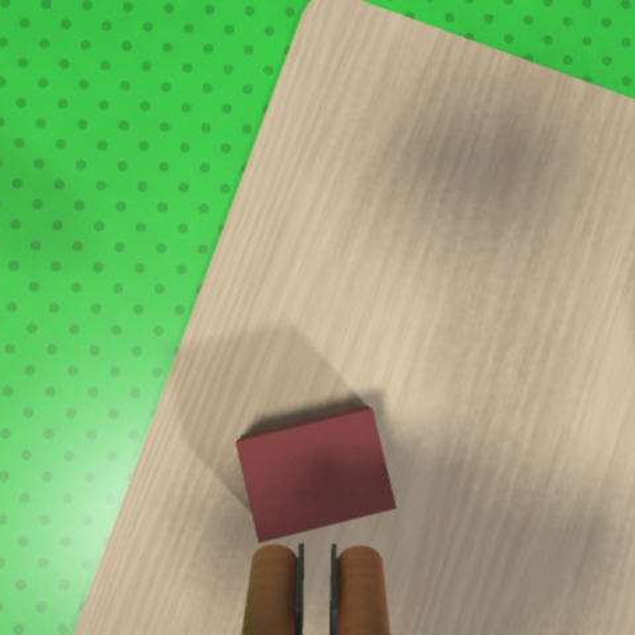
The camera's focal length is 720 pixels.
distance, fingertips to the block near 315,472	51mm
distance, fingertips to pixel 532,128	155mm
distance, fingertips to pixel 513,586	96mm
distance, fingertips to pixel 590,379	118mm
